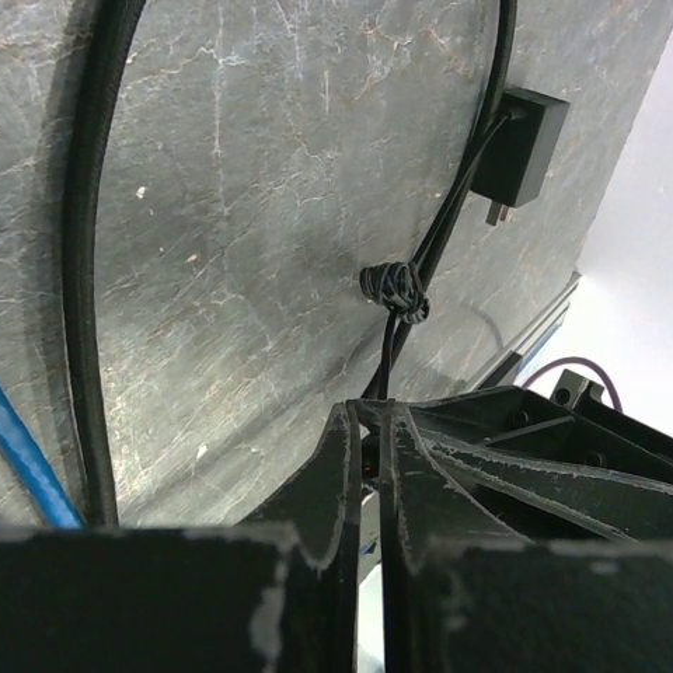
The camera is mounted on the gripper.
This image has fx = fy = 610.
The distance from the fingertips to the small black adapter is 174mm.
